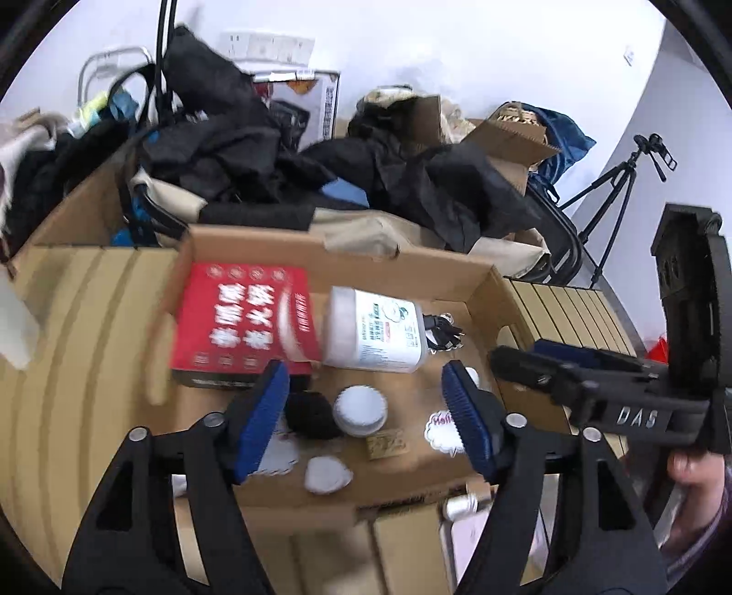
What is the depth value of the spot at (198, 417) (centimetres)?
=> 17.0 cm
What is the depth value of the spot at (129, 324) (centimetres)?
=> 19.5 cm
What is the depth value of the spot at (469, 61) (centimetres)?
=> 55.6 cm
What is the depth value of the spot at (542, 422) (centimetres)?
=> 19.9 cm
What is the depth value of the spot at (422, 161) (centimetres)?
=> 35.0 cm
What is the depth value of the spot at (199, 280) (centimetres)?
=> 20.8 cm
